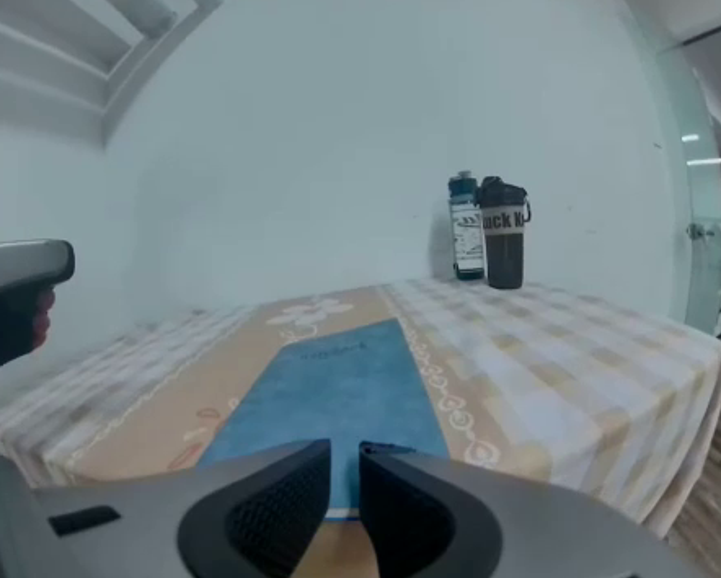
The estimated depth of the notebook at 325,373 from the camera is 0.209 m.
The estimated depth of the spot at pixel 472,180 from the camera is 0.547 m.
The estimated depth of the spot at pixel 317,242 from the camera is 0.672 m.
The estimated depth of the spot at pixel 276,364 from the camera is 0.253 m.
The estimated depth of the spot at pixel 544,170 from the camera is 0.670 m.
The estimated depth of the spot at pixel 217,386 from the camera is 0.223 m.
